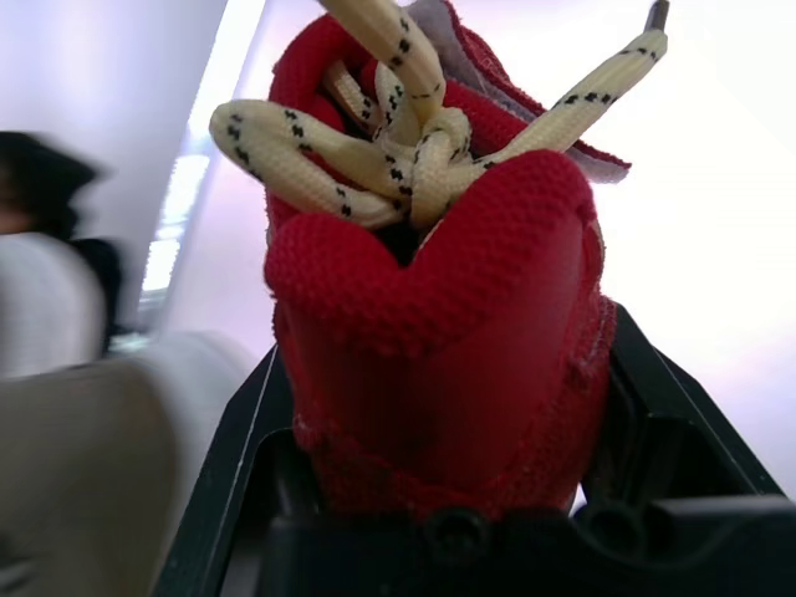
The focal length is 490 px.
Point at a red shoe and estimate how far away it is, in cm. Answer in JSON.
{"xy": [504, 297], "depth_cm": 5.5}
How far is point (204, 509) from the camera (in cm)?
6.1
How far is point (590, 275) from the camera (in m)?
0.061
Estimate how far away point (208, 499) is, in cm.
6.2
